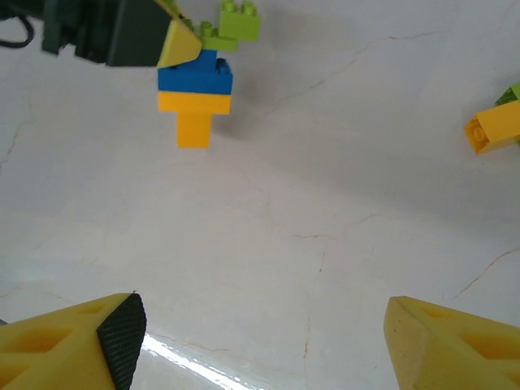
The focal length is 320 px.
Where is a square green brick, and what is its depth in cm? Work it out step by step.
Pixel: (240, 22)
Edge pixels: (220, 19), (260, 21)
Apparent size = sqrt((260 - 220)^2 + (21 - 19)^2) = 40 px
Real size: about 3.2 cm
Distance from the camera = focal length * real size / apparent size = 320 * 3.2 / 40 = 25.6 cm
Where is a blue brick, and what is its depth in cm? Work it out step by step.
Pixel: (187, 77)
Edge pixels: (158, 70), (231, 75)
Apparent size = sqrt((231 - 158)^2 + (75 - 70)^2) = 73 px
Real size: about 6.0 cm
Distance from the camera = focal length * real size / apparent size = 320 * 6.0 / 73 = 26.3 cm
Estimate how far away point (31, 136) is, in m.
0.450
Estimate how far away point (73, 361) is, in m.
0.062
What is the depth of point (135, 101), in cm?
42.4
